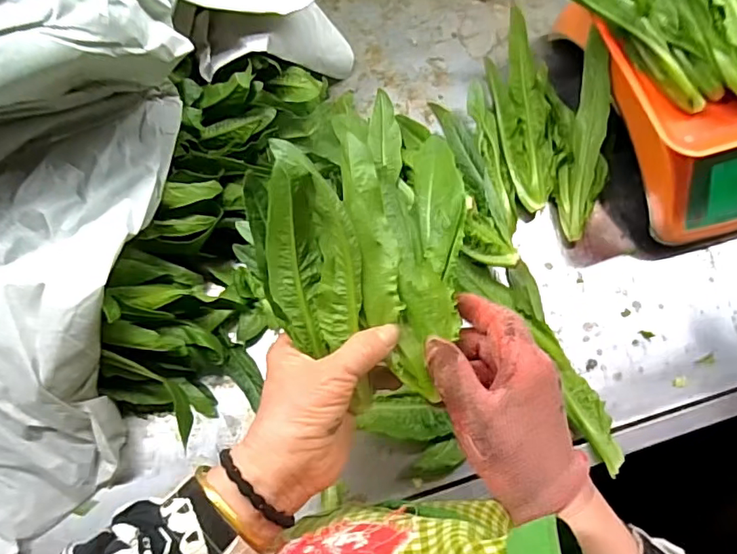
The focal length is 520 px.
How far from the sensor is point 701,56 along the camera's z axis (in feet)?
1.467

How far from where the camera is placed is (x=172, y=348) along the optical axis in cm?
43.2

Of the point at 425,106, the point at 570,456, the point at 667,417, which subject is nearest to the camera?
the point at 570,456

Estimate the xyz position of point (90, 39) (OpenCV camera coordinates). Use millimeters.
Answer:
(-177, -151, 334)

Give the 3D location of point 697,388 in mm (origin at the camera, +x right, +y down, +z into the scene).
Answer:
(316, 107, 503)

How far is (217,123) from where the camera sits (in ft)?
1.580

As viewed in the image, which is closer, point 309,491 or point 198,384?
point 309,491

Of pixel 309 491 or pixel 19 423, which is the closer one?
pixel 309 491

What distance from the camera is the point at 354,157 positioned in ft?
1.127

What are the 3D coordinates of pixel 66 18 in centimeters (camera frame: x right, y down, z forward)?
(-18.9, -16.1, 32.7)

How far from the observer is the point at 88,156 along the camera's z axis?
1.385 feet

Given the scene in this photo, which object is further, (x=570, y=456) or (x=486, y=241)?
(x=486, y=241)

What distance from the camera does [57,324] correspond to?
0.389 metres

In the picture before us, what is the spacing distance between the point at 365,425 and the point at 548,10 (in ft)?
1.774

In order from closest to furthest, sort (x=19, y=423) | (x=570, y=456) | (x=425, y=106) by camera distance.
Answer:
(x=570, y=456)
(x=19, y=423)
(x=425, y=106)

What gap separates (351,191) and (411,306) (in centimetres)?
8.5

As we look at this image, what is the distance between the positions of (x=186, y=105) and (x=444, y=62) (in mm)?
300

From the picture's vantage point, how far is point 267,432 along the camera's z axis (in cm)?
30.7

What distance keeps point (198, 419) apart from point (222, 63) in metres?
0.323

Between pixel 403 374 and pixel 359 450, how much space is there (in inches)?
6.36

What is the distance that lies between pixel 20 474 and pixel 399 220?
37.9 centimetres

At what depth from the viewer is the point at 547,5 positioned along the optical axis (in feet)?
2.117

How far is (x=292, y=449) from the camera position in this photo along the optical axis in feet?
0.985
